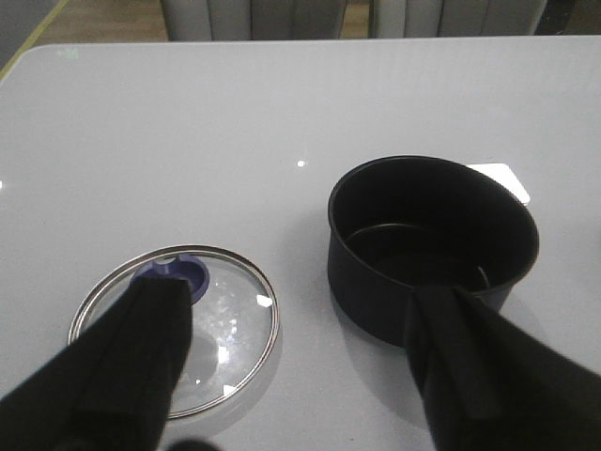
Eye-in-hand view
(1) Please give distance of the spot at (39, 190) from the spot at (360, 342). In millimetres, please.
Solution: around 385 millimetres
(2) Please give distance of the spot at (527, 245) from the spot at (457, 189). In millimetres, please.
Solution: around 87 millimetres
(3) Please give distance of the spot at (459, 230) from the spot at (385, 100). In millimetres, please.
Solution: around 311 millimetres
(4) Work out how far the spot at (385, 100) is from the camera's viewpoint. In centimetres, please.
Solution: around 69.9 centimetres
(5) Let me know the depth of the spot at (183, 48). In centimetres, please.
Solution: around 80.0 centimetres
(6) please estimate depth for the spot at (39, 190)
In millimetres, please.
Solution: around 517 millimetres
